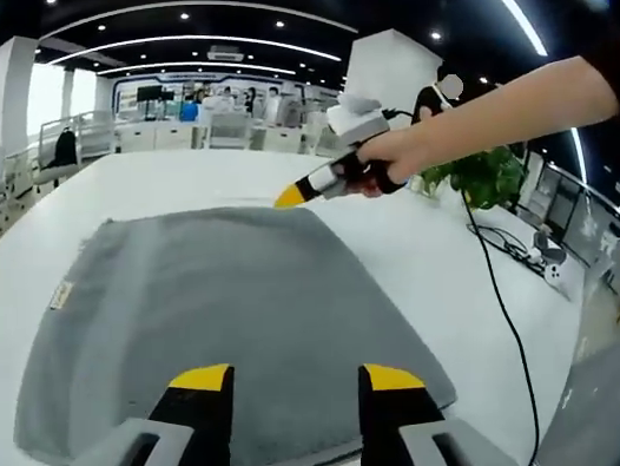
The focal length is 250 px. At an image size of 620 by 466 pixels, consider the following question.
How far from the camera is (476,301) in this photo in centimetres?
30.2

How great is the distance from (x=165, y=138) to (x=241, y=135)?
0.824 m

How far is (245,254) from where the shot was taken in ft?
0.981

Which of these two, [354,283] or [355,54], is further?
[355,54]

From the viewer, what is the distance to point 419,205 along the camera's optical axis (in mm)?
712

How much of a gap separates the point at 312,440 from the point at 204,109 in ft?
11.137

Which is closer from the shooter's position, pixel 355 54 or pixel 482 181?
pixel 482 181

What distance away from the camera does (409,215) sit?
59.0 cm

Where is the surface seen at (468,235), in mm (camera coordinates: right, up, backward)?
(428, 2, -578)

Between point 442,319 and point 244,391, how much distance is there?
233 mm

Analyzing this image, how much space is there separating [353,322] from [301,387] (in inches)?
3.54

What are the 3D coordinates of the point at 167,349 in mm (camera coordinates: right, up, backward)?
(-111, -89, -157)

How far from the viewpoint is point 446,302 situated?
0.286 metres

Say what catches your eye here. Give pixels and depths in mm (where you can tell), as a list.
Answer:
- white table (434, 263): 379 mm
- small label (61, 295)
- grey towel (222, 315): 204 mm

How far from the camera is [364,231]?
0.437 m

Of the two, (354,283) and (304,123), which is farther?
(304,123)

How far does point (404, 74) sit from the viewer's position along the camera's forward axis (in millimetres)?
2818

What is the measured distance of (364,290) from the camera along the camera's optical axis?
0.907ft
